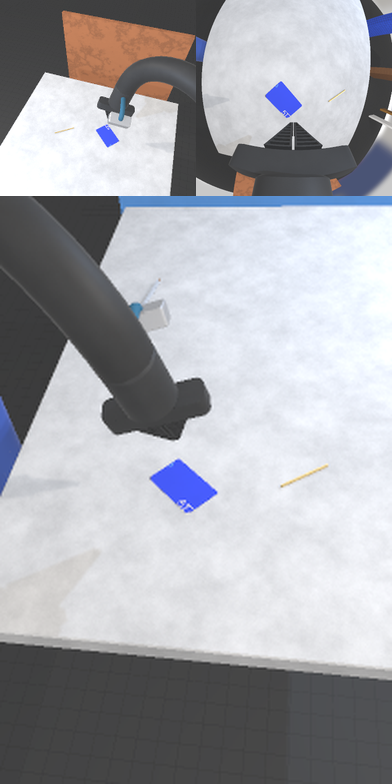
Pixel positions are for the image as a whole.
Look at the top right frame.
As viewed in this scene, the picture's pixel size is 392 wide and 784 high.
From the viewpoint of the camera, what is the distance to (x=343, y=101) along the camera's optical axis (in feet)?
0.882

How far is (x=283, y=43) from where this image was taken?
18.2 cm

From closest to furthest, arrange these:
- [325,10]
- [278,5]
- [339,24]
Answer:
[278,5] < [325,10] < [339,24]

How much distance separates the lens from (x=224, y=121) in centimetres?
19.0

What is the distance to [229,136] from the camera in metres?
0.203

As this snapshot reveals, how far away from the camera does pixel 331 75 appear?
0.234 m

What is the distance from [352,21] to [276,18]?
316 mm

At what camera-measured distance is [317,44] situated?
0.661ft

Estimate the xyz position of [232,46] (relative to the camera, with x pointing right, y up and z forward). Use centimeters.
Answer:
(-15.3, 12.6, 15.1)

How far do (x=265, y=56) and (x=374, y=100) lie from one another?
2580mm

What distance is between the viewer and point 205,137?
828mm

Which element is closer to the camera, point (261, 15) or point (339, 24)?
point (261, 15)

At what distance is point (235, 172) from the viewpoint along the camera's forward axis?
1.135m

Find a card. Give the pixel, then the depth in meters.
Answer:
(283, 99), 0.216 meters

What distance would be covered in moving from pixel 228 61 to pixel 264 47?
0.319 feet

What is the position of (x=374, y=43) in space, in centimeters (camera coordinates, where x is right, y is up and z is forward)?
(197.6, 133.6, 119.2)

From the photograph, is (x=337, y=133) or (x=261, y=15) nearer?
(x=261, y=15)

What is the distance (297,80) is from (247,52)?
14.3 centimetres
